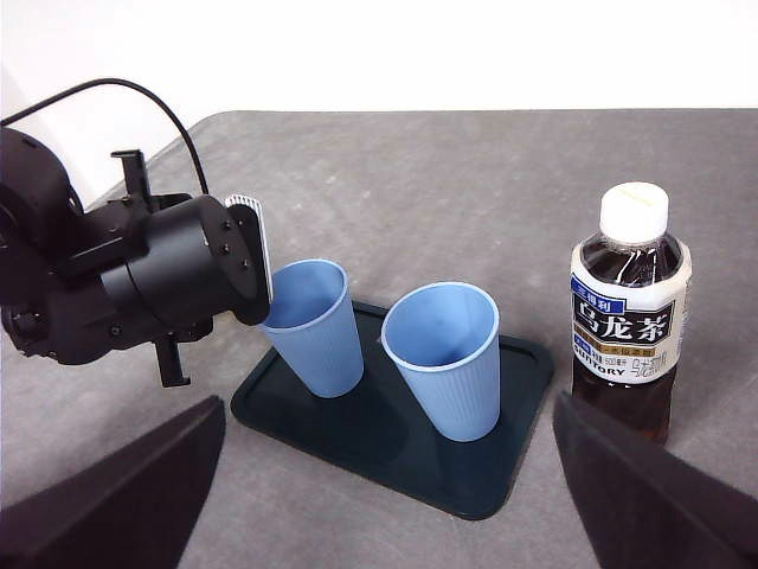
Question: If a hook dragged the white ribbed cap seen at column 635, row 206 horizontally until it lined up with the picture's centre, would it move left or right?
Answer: left

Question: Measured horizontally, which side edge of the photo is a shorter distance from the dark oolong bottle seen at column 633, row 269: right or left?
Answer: right

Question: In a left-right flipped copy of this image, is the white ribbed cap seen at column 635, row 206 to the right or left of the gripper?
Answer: left

